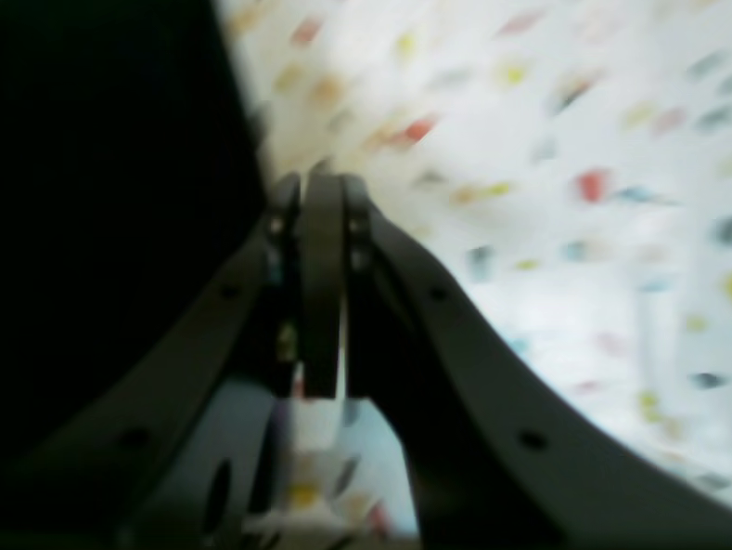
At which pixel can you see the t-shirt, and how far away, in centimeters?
(16, 202), 20.0 centimeters

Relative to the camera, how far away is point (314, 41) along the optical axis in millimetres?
189

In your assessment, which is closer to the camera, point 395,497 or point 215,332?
point 215,332

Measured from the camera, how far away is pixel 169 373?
0.066 metres

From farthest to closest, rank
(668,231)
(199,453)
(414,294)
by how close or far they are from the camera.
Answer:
(668,231), (414,294), (199,453)

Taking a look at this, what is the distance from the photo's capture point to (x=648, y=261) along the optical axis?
0.186 m

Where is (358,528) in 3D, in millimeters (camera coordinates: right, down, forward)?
(-4, 104, 214)

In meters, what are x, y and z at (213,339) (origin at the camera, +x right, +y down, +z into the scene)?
(-0.022, 0.009, 0.073)

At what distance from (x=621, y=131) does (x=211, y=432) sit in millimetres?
173

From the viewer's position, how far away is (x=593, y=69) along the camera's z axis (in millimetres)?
179

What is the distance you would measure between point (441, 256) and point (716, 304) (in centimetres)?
9.5

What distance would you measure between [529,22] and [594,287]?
0.096 metres

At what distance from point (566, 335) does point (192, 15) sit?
189 millimetres

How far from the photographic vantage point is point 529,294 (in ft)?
0.631

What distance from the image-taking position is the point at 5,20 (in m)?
0.193

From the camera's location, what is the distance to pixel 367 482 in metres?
0.213

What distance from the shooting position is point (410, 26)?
184 mm

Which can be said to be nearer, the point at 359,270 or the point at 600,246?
the point at 359,270
